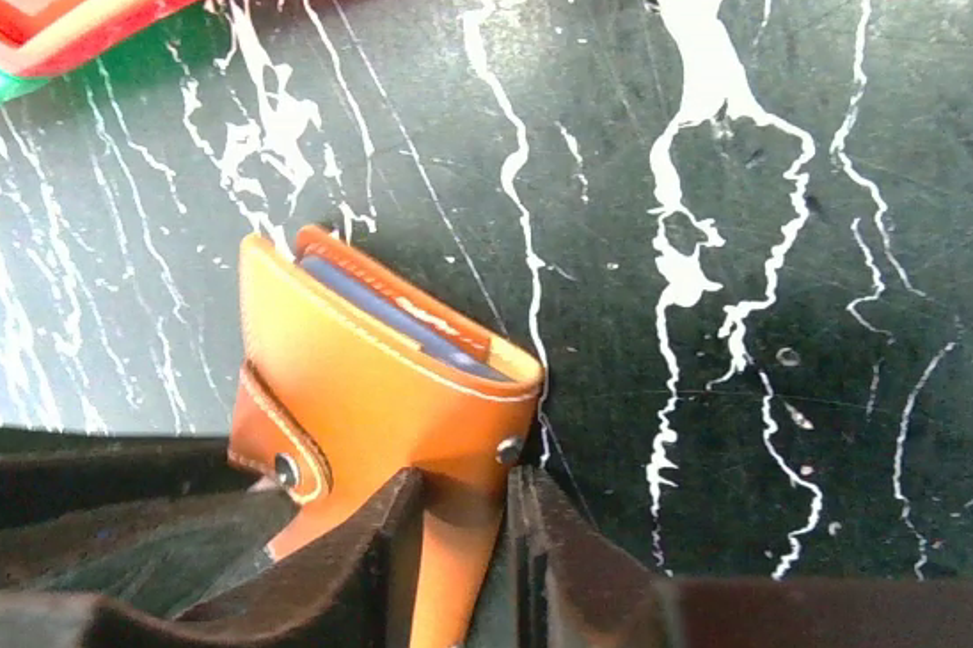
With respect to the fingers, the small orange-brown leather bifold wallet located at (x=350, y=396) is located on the left.
